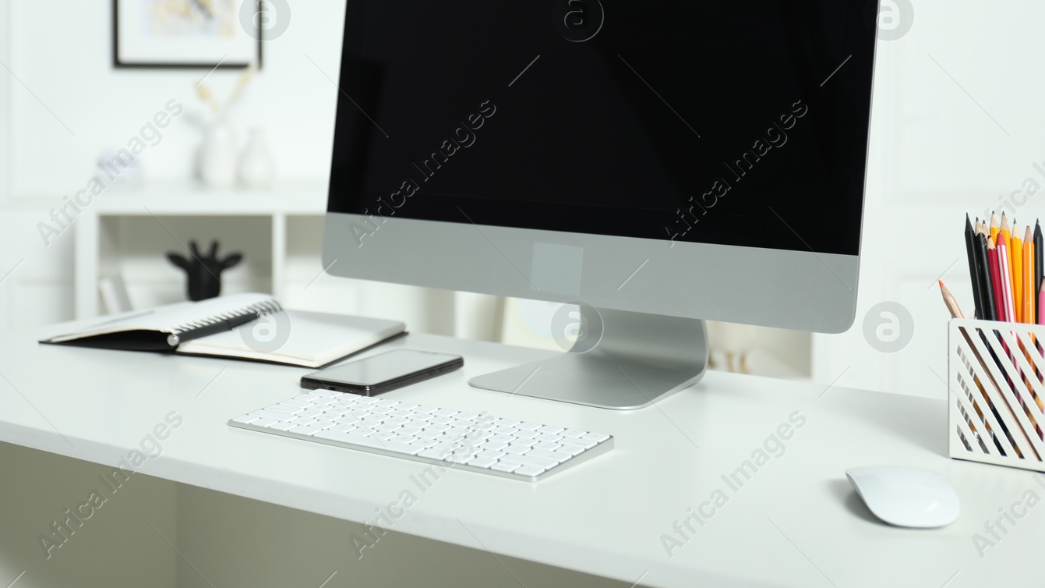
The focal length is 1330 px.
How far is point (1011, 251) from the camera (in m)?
0.951
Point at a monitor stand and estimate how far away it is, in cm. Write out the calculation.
Location: (614, 363)
Edge pixels: (471, 385), (706, 345)
Apparent size = √((706 − 471)² + (385 − 345)²) = 238 px
True size ≈ 20.7 cm
Distance from the camera = focal length × true size ÷ apparent size = 1330 × 20.7 ÷ 238 = 115.7 cm
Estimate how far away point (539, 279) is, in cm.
113.9
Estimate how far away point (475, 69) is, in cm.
120.7
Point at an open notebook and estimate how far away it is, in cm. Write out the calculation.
Location: (236, 331)
Edge pixels: (41, 341), (403, 331)
Apparent size = √((403 − 41)² + (341 − 331)²) = 362 px
True size ≈ 34.5 cm
Distance from the camera = focal length × true size ÷ apparent size = 1330 × 34.5 ÷ 362 = 126.8 cm
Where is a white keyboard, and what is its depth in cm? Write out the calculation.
Location: (427, 433)
Edge pixels: (232, 419), (610, 448)
Apparent size = √((610 − 232)² + (448 − 419)²) = 379 px
True size ≈ 27.3 cm
Distance from the camera = focal length × true size ÷ apparent size = 1330 × 27.3 ÷ 379 = 95.8 cm
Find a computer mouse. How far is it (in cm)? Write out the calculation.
Location: (905, 496)
Edge pixels: (845, 476), (958, 510)
Apparent size = √((958 − 845)² + (510 − 476)²) = 118 px
True size ≈ 7.4 cm
Distance from the camera = focal length × true size ÷ apparent size = 1330 × 7.4 ÷ 118 = 83.4 cm
